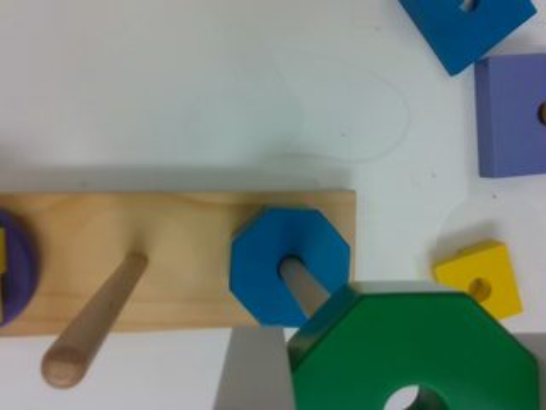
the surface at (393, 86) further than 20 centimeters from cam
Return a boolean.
true
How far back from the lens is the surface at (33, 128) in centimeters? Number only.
33.3
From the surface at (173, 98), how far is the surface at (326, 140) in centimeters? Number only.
10.5
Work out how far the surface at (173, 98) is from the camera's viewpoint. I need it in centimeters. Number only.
34.1
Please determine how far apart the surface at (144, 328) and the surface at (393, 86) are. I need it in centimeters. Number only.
23.1
